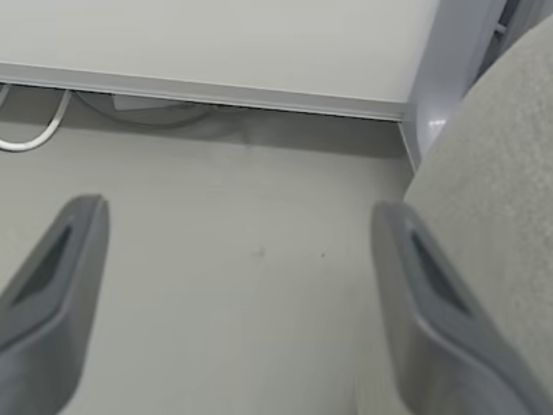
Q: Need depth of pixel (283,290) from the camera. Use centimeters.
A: 53.9 centimeters.
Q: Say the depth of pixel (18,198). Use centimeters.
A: 57.0 centimeters.
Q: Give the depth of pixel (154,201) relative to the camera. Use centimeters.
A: 59.1 centimeters.
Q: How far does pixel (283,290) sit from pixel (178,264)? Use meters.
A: 0.088 meters.
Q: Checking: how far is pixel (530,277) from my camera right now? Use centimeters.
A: 19.0 centimeters.
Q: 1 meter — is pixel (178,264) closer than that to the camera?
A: Yes.
